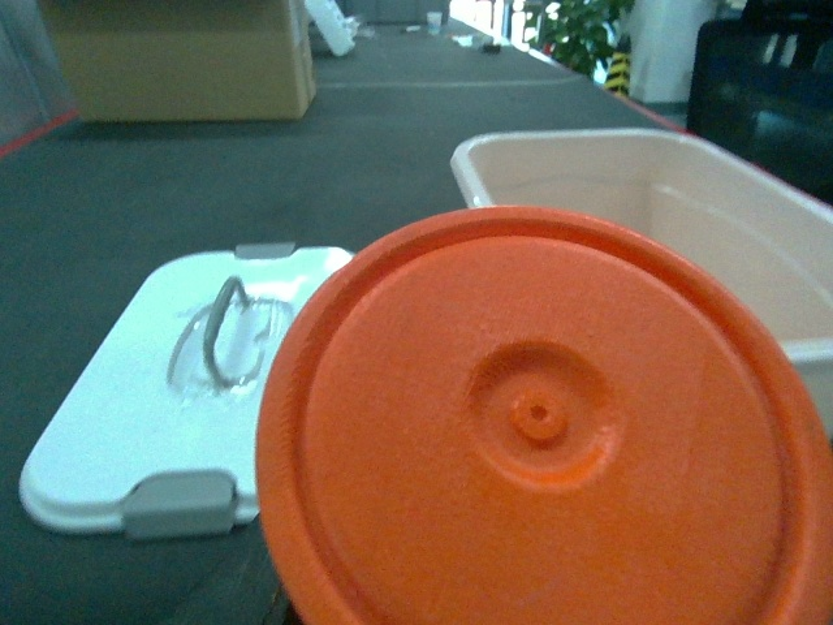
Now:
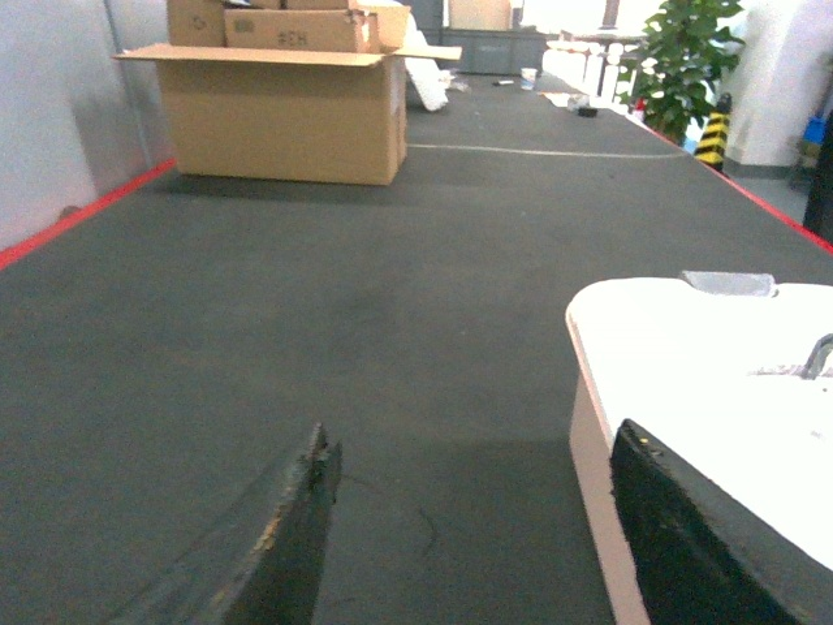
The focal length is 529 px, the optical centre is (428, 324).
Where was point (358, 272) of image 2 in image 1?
[277, 188]
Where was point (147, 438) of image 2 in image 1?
[89, 323]
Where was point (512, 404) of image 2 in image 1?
hidden
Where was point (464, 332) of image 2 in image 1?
[378, 224]
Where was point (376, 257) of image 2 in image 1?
[293, 175]
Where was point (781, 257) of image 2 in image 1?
hidden
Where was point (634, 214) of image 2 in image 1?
[533, 127]
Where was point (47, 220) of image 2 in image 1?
out of view
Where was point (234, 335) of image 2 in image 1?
[162, 243]
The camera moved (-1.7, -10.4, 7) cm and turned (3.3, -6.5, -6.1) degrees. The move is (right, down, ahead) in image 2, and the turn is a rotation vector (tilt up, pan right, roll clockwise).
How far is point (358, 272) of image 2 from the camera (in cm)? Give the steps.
In image 1: (277, 188)
Lens distortion: small
With the camera's turn undone = (277, 188) rotated by (-3.3, 6.5, 6.1) degrees = (355, 211)
Shift in y = 211 - 272 = -61 px
Pixels from centre = 211 - 324 = -113 px
Depth = (focal length * move down - pixels from centre * move ahead) / shift = (529 * (-10.4) - (-113) * 7) / (-61) = (-5501.6 - (-791)) / (-61) = -4710.6 / (-61) = 77.2 cm
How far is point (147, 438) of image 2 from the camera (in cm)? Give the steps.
In image 1: (89, 323)
Lens distortion: small
With the camera's turn undone = (89, 323) rotated by (-3.3, 6.5, 6.1) degrees = (169, 322)
Shift in y = 322 - 438 = -116 px
Pixels from centre = 322 - 324 = -2 px
Depth = (focal length * move down - pixels from centre * move ahead) / shift = (529 * (-10.4) - (-2) * 7) / (-116) = (-5501.6 - (-14)) / (-116) = -5487.6 / (-116) = 47.3 cm
